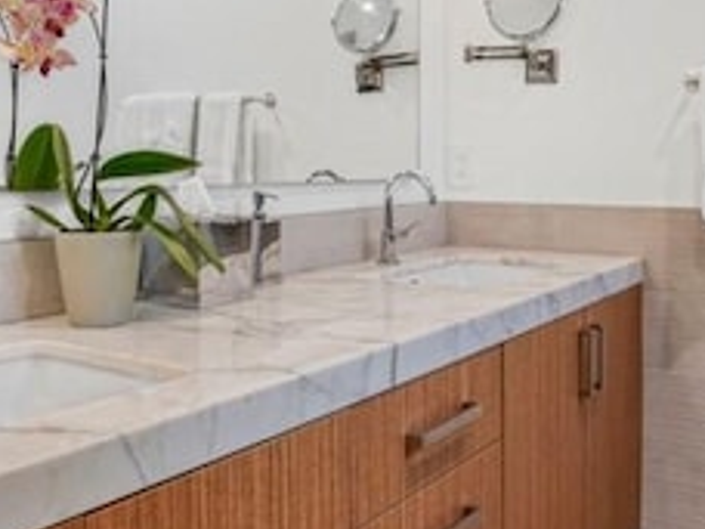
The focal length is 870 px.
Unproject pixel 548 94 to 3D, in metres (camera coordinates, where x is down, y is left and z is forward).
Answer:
(-0.45, -0.51, 2.22)

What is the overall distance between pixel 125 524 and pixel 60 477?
0.10 m

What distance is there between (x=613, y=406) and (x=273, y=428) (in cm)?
119

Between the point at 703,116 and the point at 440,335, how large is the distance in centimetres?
101

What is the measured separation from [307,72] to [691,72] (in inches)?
35.5

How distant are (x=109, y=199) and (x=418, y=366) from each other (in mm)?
690

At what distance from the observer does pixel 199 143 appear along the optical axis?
1.81 m

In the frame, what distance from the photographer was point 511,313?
149cm

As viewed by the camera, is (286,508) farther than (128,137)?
No

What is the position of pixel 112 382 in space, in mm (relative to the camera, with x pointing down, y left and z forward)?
(147, 312, 1145)

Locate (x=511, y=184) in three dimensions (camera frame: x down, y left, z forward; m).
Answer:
(-0.22, -0.42, 2.31)

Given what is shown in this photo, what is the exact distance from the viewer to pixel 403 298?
162 cm

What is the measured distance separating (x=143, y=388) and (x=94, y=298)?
36cm

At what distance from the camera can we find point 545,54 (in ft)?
7.22

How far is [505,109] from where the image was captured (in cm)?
229

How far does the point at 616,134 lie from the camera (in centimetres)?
213

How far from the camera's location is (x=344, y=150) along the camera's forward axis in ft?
7.12

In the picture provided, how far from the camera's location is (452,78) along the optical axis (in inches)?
93.8

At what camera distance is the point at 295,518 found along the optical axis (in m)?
1.03
